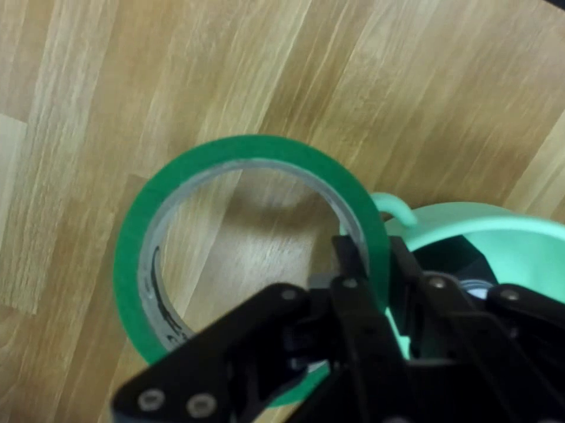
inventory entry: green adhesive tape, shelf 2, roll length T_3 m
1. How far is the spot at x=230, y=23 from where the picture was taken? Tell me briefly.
Roughly 20.8 cm.
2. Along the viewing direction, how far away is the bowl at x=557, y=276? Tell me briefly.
Close to 23.4 cm.
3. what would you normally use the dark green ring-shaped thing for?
it's normally used for sticking, sealing or masking things.
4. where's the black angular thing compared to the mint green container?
it's inside the mint green container.
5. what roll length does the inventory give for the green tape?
the roll length is listed as T_3 m.
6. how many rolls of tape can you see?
just one
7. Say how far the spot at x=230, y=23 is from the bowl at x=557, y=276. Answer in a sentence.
My estimate is 21.8 cm.
